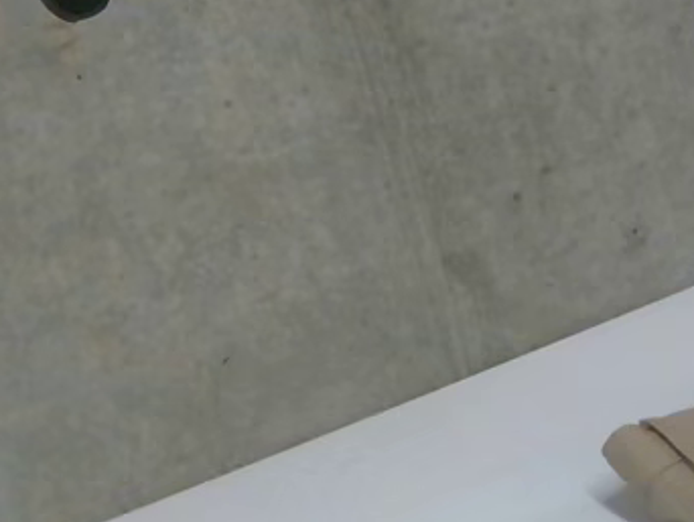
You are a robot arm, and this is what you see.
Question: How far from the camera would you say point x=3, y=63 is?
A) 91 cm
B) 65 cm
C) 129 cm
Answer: B)

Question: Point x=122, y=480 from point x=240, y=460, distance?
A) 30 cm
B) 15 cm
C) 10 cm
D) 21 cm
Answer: C)

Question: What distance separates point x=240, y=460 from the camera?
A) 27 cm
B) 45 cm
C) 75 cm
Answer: C)

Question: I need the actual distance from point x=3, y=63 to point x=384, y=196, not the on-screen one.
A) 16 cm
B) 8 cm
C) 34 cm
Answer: C)

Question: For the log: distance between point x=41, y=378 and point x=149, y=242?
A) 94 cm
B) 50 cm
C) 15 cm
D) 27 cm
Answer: C)

